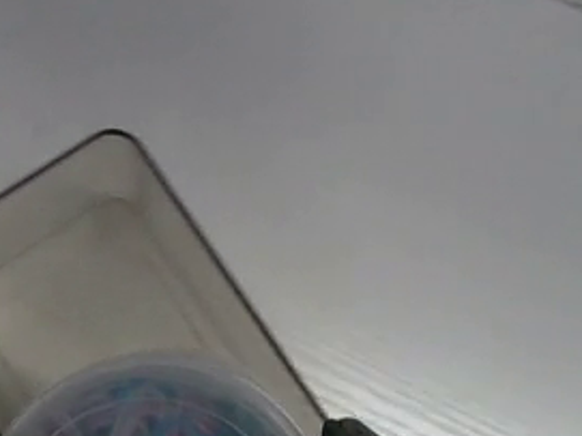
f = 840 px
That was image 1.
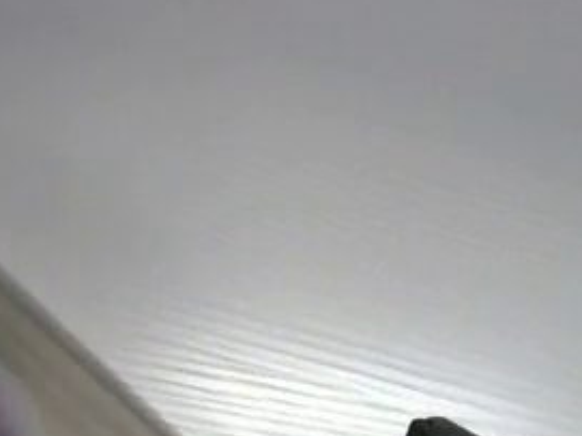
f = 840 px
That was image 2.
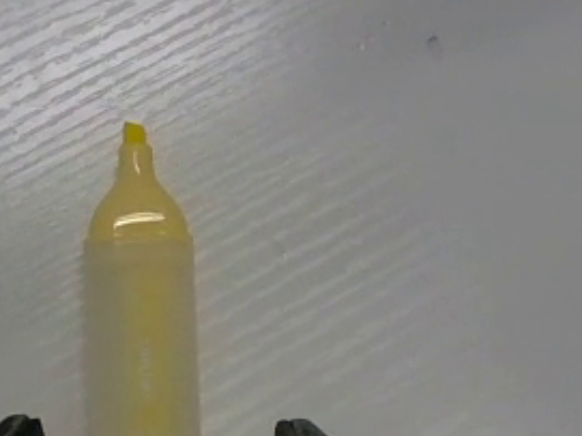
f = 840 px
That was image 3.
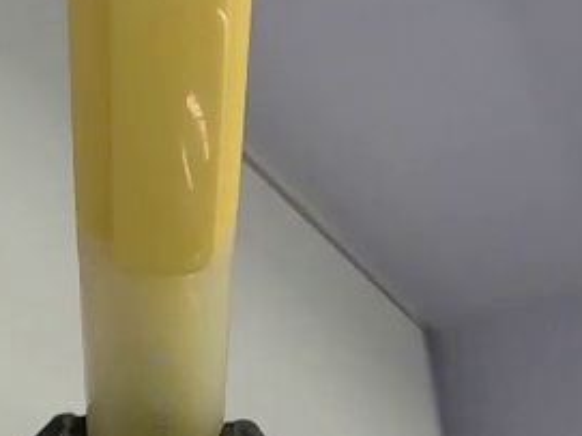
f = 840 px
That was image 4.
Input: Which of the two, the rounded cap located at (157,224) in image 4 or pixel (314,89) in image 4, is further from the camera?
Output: Pixel (314,89) in image 4 lies farther out.
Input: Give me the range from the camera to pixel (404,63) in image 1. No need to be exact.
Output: Looks like 33 cm.
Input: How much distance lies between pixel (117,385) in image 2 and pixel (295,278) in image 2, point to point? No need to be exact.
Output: Just about 7 cm.
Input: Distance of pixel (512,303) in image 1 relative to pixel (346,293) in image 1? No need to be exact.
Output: That's roughly 6 cm.
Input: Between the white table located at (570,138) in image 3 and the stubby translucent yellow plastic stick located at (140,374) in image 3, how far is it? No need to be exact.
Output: 12 cm
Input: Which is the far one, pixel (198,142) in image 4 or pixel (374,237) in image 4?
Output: Pixel (374,237) in image 4 is the farther one.
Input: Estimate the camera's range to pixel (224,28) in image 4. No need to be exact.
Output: 11 cm or so.
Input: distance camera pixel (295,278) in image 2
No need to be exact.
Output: That's 29 cm.
